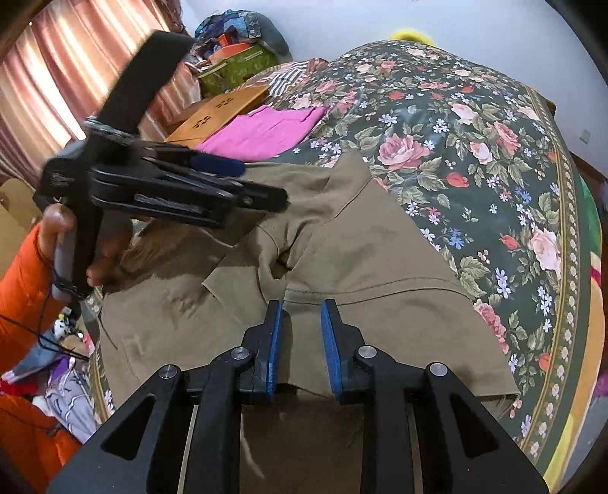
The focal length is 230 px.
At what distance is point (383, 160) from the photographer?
0.254m

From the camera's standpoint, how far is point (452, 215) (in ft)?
0.629

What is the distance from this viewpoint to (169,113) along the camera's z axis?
1.296 m

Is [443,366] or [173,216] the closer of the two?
[443,366]

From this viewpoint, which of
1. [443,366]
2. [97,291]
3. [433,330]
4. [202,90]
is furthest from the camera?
[202,90]

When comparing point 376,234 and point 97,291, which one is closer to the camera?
point 376,234

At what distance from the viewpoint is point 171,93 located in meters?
1.245

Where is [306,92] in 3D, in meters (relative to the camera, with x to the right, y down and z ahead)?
(0.021, -0.398, 0.485)

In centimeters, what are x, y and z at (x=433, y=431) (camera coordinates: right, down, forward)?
(3.8, 5.0, 4.3)

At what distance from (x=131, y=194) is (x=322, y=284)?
0.107m

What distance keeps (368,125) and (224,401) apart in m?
0.333

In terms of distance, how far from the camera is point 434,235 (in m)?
0.183

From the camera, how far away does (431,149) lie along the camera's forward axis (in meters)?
0.224

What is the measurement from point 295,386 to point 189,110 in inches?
58.39

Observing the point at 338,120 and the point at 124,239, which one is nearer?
the point at 124,239

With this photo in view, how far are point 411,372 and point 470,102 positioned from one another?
14.80 inches

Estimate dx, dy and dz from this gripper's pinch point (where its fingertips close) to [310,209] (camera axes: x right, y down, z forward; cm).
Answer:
(0.8, -6.6, 3.0)

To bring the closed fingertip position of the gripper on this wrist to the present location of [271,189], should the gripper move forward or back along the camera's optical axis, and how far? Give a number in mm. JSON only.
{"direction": "forward", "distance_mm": 27}

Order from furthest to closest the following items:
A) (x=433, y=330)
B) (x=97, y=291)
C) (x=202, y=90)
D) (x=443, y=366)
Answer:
(x=202, y=90) → (x=97, y=291) → (x=433, y=330) → (x=443, y=366)

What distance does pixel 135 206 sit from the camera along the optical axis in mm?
92

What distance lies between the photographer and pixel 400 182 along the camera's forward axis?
0.229 metres

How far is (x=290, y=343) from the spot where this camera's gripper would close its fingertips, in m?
0.024

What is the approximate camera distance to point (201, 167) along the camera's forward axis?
0.637 feet

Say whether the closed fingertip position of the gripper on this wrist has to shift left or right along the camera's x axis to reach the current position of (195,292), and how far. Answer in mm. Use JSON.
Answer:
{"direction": "left", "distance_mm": 66}

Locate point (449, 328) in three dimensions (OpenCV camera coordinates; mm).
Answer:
(68, 34, 85)

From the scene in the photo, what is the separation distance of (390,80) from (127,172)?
52.1 cm
